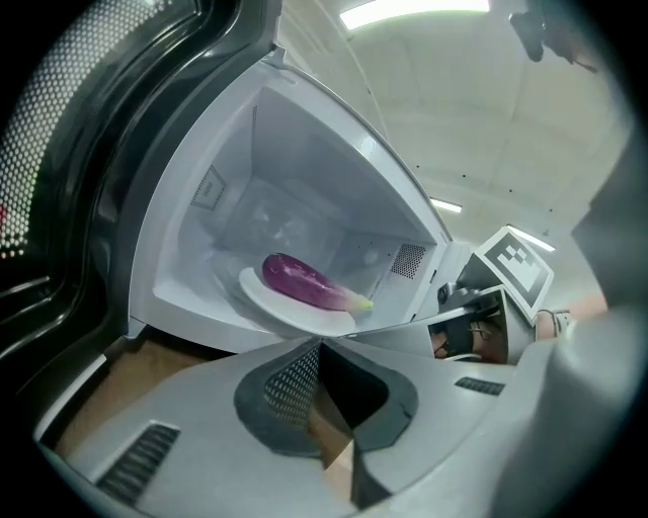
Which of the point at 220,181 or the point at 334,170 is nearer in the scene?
the point at 334,170

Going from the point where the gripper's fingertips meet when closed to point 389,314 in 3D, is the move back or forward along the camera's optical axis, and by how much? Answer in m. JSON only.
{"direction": "forward", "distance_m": 0.112}

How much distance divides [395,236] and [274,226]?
263mm

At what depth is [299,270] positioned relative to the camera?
0.163 metres

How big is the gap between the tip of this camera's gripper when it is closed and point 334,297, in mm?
60

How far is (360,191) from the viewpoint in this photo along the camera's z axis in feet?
0.608

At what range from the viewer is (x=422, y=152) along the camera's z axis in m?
2.445

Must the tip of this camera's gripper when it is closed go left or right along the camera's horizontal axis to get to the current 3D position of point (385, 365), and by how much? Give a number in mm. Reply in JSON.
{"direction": "right", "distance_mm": 22}

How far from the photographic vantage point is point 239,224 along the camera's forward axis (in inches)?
12.23

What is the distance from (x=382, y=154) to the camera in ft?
0.408

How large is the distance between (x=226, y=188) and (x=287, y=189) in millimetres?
130

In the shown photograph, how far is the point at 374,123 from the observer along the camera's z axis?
88.48 inches

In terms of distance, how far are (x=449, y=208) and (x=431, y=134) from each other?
1.581 meters

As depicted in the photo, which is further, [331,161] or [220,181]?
[220,181]

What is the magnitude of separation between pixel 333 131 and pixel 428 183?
14.107ft

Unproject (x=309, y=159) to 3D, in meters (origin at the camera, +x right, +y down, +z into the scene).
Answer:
(-0.017, -0.118, 0.163)

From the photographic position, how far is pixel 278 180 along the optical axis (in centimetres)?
29.4

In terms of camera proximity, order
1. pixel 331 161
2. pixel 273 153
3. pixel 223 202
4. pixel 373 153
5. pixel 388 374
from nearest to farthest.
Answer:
pixel 388 374
pixel 373 153
pixel 331 161
pixel 273 153
pixel 223 202

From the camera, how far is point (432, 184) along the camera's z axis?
9.979 feet

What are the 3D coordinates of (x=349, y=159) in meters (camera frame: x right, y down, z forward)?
(0.024, -0.093, 0.128)

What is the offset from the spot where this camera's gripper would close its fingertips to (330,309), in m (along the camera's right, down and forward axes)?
(0.000, 0.006, 0.063)

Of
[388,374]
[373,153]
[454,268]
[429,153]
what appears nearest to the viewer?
[388,374]

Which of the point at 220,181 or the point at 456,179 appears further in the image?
the point at 456,179

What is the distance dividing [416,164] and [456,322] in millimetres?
4005

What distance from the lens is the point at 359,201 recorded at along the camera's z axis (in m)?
0.217

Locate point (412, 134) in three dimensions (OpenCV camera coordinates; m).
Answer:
(1.678, -2.357, 2.178)

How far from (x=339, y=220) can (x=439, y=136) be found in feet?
10.836
